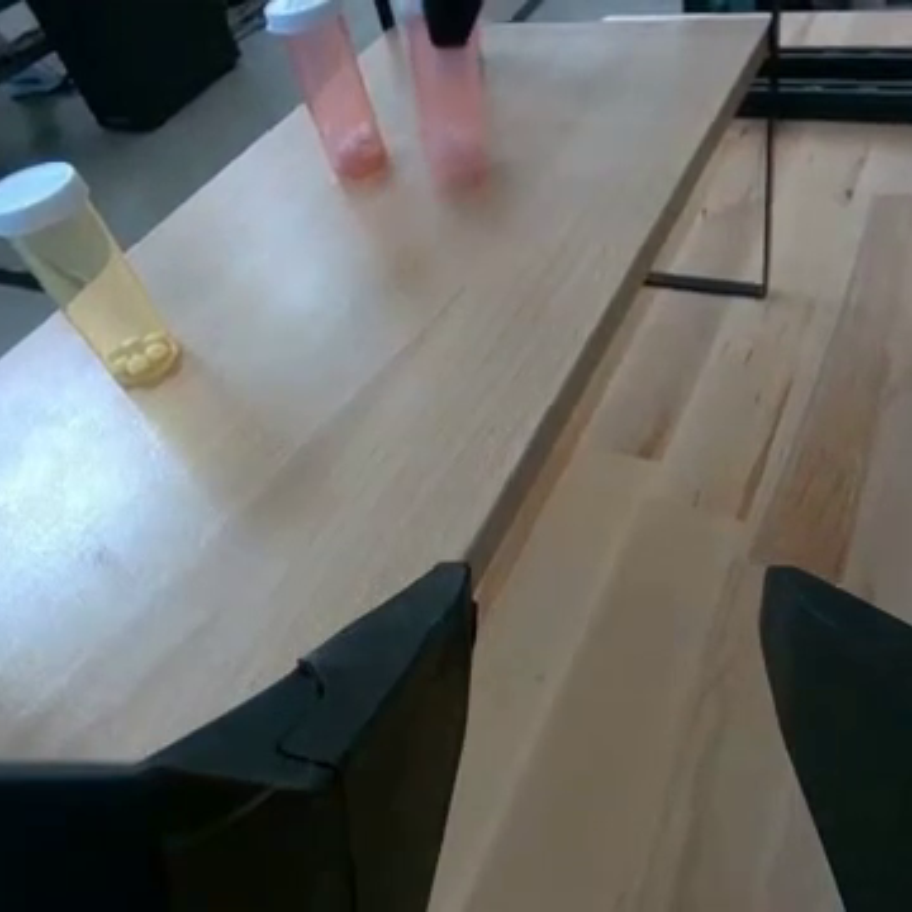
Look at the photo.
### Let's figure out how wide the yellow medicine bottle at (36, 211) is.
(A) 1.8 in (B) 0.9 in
B

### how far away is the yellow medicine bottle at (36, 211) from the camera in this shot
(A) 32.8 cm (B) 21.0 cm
B

